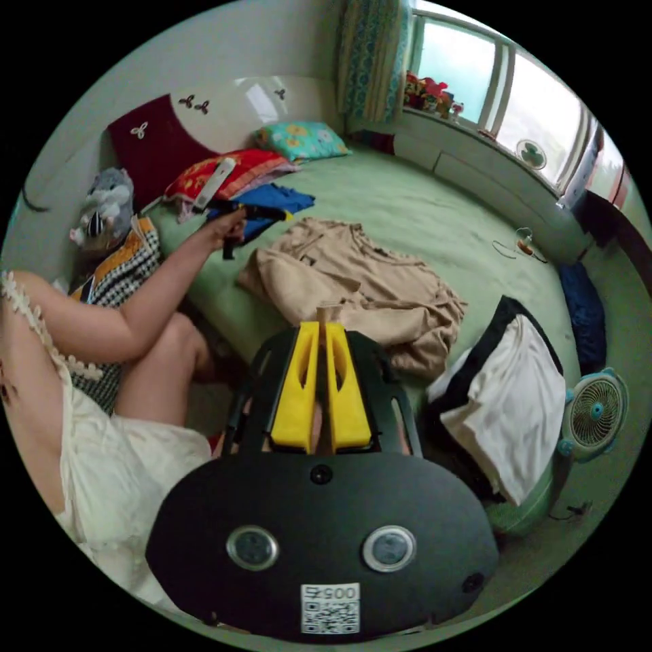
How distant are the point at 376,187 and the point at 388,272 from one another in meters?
0.510

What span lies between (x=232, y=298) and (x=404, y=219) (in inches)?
21.93

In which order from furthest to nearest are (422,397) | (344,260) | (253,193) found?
(253,193), (344,260), (422,397)

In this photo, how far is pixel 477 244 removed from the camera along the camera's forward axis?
53.2 cm

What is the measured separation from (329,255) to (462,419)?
1.329 ft

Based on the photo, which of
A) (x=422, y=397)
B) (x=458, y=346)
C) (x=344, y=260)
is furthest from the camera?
(x=344, y=260)

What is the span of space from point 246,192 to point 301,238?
31.6 centimetres

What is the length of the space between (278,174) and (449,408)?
960 mm

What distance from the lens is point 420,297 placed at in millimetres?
373

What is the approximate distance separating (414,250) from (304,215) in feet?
1.061

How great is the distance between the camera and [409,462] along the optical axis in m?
0.046

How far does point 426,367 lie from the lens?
27.8 cm

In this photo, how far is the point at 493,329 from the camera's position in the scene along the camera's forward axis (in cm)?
26.2

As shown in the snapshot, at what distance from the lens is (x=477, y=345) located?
24.6 cm

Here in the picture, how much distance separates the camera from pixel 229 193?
1.799 feet

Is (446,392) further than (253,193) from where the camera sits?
No

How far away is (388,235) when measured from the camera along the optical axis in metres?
0.465

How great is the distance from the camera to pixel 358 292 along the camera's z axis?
367 millimetres

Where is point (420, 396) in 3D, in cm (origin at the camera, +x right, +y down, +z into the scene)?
(15.3, 11.1, 27.4)

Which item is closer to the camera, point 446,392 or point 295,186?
point 446,392

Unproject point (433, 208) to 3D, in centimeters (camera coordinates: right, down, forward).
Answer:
(44.1, -49.3, 61.5)

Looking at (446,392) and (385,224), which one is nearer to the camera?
(446,392)

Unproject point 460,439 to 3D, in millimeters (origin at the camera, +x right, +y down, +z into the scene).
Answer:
(165, 137, 174)
